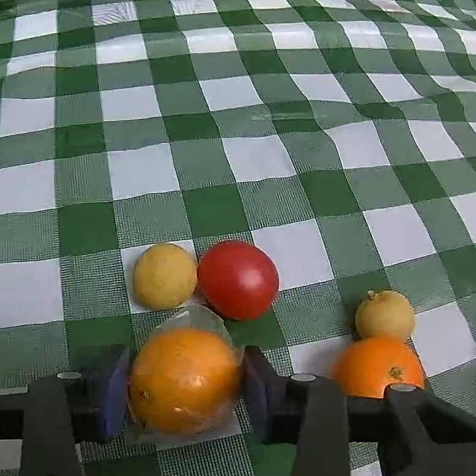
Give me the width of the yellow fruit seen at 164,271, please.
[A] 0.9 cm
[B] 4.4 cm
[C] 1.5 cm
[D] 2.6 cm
D
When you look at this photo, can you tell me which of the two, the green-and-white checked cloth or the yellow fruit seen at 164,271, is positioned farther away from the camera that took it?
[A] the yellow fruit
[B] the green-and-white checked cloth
B
